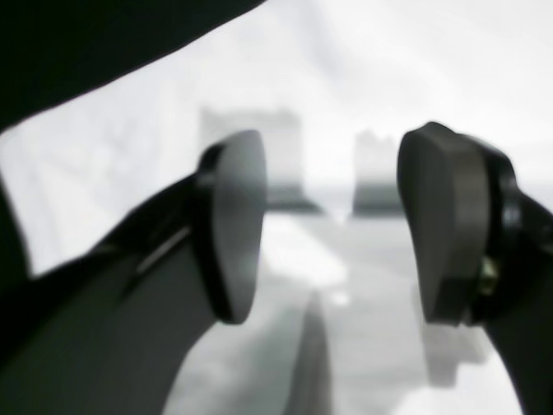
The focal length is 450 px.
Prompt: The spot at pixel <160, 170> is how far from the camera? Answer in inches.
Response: 7.4 inches from the camera.

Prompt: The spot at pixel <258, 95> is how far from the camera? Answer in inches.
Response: 7.0 inches from the camera.

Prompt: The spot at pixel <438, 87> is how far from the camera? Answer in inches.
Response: 6.2 inches from the camera.

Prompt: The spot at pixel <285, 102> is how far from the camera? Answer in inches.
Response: 6.9 inches from the camera.

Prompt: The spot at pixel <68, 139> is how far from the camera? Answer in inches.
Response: 8.0 inches from the camera.

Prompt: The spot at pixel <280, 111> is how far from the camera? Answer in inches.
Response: 6.9 inches from the camera.

